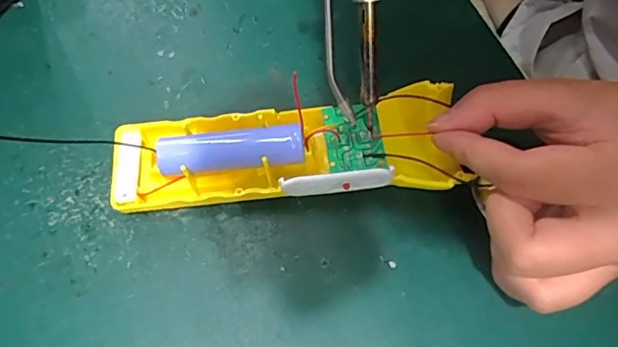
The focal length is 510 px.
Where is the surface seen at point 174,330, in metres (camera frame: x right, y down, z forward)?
(-0.060, 0.069, 0.228)

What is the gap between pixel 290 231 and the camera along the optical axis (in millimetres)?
246

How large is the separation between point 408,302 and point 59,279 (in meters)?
0.16

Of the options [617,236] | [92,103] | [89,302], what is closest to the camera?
[617,236]

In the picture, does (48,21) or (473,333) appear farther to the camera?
(48,21)

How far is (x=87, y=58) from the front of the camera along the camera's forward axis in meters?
0.28

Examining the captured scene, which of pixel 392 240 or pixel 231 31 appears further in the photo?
pixel 231 31

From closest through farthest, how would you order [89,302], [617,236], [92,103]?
[617,236] → [89,302] → [92,103]

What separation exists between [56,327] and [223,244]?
8.1 centimetres

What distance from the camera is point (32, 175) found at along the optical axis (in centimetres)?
25.3

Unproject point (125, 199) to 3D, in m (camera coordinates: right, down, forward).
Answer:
(-0.085, 0.012, 0.235)

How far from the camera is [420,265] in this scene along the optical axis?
0.794ft

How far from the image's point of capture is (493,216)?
8.08 inches

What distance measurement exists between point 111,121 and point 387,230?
152 millimetres

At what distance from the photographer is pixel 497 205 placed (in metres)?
0.20

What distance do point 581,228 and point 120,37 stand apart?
0.806 ft

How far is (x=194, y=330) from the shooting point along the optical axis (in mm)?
228

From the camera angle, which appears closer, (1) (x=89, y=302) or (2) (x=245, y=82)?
(1) (x=89, y=302)

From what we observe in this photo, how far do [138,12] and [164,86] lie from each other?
54 millimetres

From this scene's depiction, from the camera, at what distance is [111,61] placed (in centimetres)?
27.7

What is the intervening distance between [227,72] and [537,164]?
0.537 feet

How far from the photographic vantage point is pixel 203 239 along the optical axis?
244mm

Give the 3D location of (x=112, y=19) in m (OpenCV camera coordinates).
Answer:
(-0.113, -0.089, 0.288)
